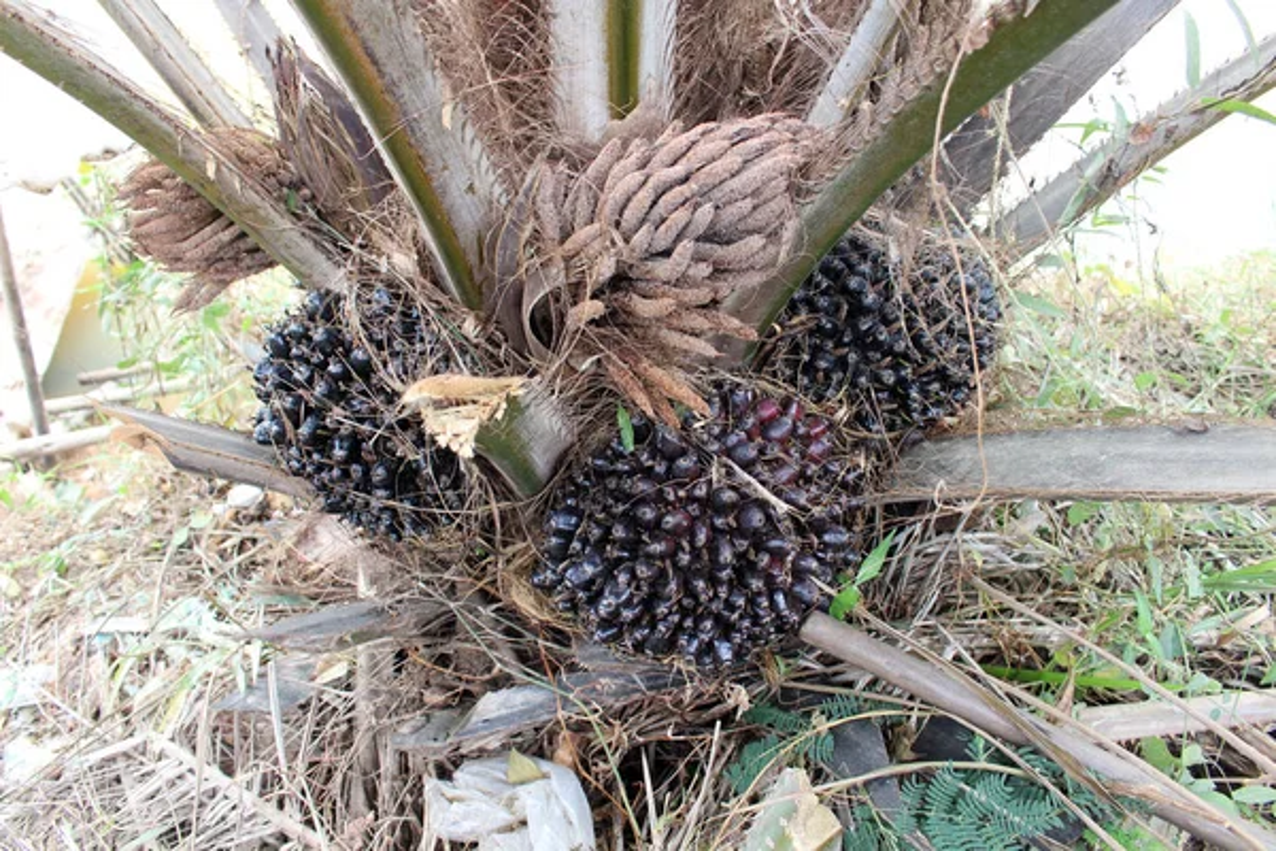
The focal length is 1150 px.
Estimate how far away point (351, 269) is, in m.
1.119
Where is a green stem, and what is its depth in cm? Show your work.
Position in the image: (526, 441)
Opposite edges: (509, 481), (549, 394)
Span in the image = √((549 - 509)² + (481 - 394)²) = 96 px
Real span ≈ 8.9 cm
Distance = focal length · real span / span in the image = 1150 · 8.9 / 96 = 106.6 cm
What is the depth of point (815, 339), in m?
1.156
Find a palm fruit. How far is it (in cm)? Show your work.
Position in the image: (707, 530)
Opposite edges: (549, 594), (864, 462)
Span in the image = √((864 - 549)² + (594 - 462)²) = 342 px
Real span ≈ 32.1 cm
Distance = focal length · real span / span in the image = 1150 · 32.1 / 342 = 107.9 cm
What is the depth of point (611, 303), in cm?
96.6
